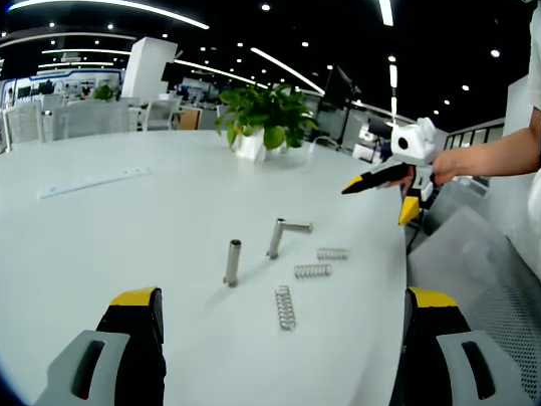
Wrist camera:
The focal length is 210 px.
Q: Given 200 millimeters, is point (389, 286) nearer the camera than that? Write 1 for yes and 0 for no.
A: 0
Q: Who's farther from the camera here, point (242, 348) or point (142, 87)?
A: Point (142, 87).
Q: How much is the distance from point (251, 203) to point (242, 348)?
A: Around 307 millimeters.
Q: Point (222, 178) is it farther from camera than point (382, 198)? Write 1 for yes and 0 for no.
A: 0
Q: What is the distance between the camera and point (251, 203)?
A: Around 435 millimeters.
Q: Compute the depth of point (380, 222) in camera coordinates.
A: Around 507 millimeters.
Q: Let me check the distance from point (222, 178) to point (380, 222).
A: Around 427 millimeters.
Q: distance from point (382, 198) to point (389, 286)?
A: Around 560 millimeters.
